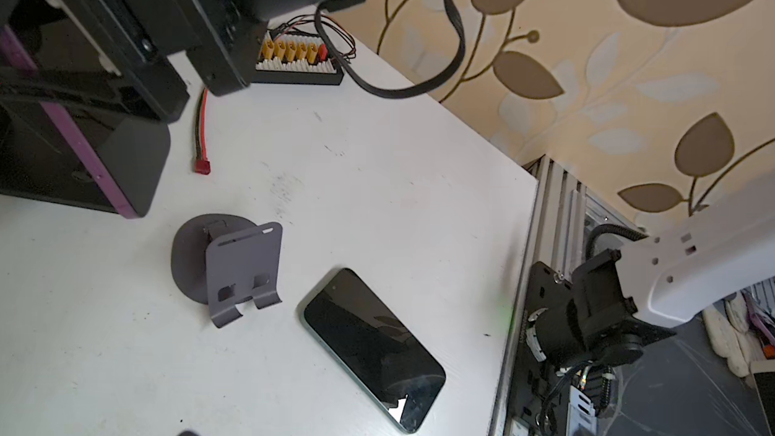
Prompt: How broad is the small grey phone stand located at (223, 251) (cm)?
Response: 9.1 centimeters.

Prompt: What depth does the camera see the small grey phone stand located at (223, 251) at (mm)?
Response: 298 millimeters.

